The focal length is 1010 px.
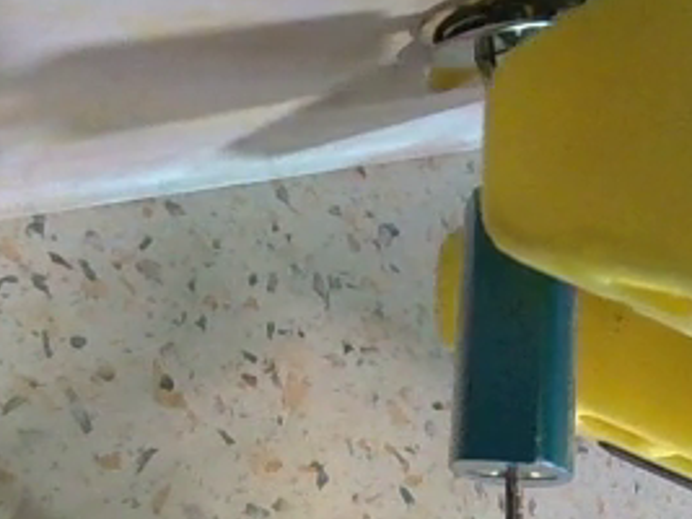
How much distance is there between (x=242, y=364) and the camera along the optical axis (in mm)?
133

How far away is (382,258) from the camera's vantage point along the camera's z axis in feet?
0.53

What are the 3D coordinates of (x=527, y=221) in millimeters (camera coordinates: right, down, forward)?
(12, -3, 68)

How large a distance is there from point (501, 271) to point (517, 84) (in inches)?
0.90

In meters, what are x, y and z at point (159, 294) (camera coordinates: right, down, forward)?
(-0.022, 0.004, 0.127)

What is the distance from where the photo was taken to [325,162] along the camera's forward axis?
0.484ft

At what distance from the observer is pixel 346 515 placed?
137 millimetres

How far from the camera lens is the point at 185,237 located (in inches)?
5.25

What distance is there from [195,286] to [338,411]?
27mm

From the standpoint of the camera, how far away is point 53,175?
104 millimetres

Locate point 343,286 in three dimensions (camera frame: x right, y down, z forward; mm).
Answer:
(0, 4, 152)

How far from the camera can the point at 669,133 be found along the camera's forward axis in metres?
0.06

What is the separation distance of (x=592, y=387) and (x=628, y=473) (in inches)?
3.44

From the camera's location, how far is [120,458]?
11.5cm

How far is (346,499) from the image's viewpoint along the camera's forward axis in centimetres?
13.8

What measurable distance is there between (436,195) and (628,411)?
0.07 m
